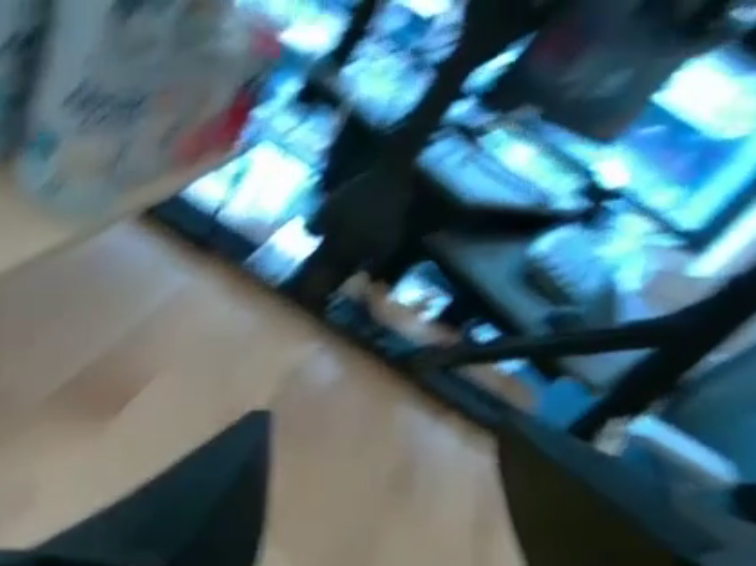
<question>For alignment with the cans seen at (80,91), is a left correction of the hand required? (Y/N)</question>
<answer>Y</answer>
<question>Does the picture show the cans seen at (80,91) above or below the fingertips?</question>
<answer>above</answer>
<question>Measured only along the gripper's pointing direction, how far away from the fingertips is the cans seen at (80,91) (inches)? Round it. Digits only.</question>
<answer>9</answer>
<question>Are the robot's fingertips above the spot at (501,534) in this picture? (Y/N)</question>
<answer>Y</answer>
